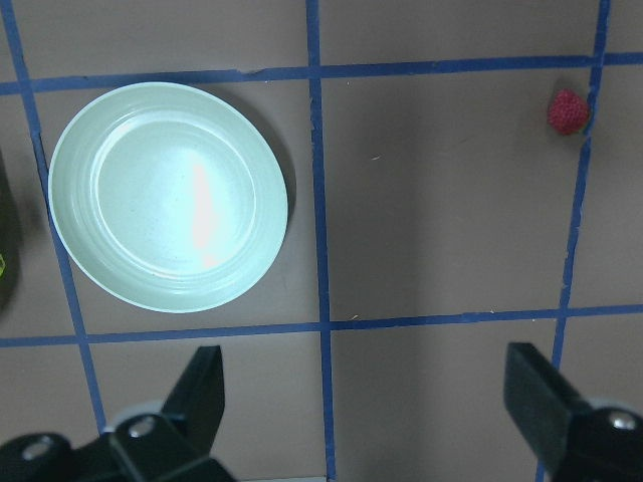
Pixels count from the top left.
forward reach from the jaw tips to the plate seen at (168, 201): 26.4 cm
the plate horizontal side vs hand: left
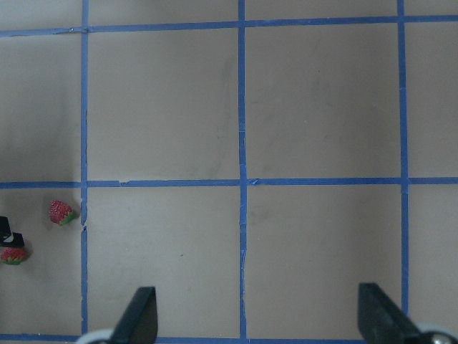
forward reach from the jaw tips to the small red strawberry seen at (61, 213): 31.9 cm
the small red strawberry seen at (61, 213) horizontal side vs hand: left
